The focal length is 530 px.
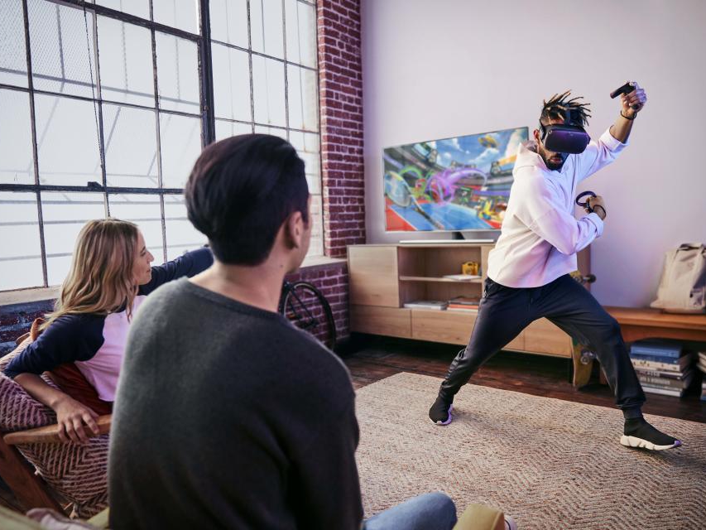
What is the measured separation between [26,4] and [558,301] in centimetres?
314

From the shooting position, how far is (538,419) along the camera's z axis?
282cm

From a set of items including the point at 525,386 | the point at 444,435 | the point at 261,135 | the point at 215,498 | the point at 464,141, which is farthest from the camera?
the point at 464,141

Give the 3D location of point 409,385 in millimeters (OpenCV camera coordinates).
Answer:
(374, 802, 3504)

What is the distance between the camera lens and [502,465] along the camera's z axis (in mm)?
2307

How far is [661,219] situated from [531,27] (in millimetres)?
1687

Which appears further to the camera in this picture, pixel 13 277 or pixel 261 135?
pixel 13 277

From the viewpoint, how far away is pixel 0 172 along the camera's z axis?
8.89 feet

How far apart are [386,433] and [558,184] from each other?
4.88ft

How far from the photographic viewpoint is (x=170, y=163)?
11.7ft

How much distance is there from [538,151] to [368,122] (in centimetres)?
272

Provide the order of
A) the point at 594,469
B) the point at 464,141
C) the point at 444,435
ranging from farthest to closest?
the point at 464,141 > the point at 444,435 > the point at 594,469

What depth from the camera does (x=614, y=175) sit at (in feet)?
12.1

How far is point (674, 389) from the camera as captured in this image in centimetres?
316

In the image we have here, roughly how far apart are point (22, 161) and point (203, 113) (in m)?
1.32

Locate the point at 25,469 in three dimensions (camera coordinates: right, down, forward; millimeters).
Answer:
(-832, 518, 1321)

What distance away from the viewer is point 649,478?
2.13 meters

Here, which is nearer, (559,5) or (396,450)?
(396,450)

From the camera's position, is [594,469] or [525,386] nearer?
[594,469]

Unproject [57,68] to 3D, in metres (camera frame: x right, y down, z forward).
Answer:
(-1.66, -1.11, 2.93)

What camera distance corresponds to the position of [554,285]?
250 centimetres

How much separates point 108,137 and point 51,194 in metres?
0.50

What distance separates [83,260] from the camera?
5.00 feet
